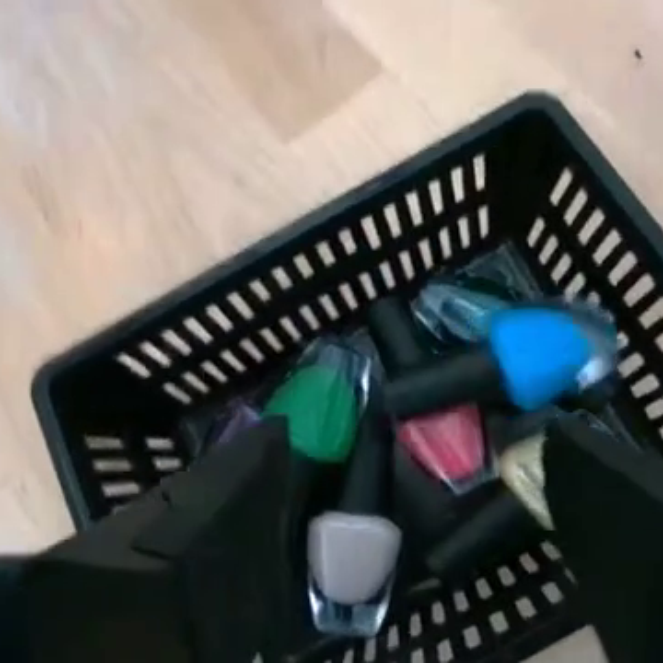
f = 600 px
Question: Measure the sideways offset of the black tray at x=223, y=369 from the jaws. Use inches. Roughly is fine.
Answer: left 2

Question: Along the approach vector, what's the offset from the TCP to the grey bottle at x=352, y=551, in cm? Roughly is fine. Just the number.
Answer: 4

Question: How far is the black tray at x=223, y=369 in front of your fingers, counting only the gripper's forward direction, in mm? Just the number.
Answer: 67

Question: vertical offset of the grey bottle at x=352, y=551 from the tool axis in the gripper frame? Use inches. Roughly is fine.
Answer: down 2

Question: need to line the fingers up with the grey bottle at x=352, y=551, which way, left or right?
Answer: left

